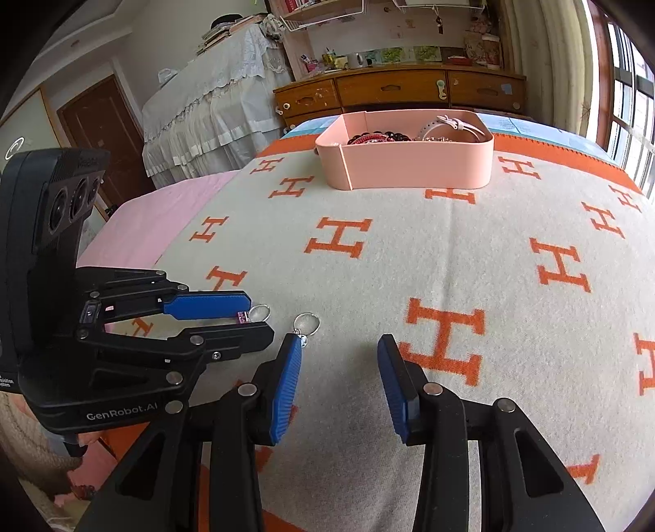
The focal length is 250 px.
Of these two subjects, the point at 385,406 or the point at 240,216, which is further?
the point at 240,216

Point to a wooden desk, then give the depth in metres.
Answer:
[389, 90], 0.835 metres

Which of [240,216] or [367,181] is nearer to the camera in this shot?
[367,181]

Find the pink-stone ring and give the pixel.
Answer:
(259, 313)

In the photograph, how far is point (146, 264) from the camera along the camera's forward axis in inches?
21.00

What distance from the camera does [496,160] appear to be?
224mm

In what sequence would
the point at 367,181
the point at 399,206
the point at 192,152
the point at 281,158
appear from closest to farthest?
the point at 399,206, the point at 367,181, the point at 281,158, the point at 192,152

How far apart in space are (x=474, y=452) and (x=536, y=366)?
0.055 m

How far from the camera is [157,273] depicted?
139 mm

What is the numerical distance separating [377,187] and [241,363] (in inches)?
7.57

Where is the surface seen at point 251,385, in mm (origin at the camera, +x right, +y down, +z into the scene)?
(-30, 36, 78)

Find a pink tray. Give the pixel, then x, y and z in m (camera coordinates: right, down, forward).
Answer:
(409, 172), at (0.064, -0.098, 0.204)

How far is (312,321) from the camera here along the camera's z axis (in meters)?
0.152

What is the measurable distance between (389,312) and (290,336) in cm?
5.8

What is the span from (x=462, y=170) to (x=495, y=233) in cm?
6.8

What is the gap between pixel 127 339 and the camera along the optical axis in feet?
0.261

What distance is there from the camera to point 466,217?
17.6 centimetres

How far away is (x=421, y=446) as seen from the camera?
0.304ft

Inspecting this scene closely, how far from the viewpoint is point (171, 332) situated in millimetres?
178

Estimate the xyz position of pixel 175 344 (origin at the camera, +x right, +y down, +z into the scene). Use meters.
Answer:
(-0.074, 0.028, 0.093)
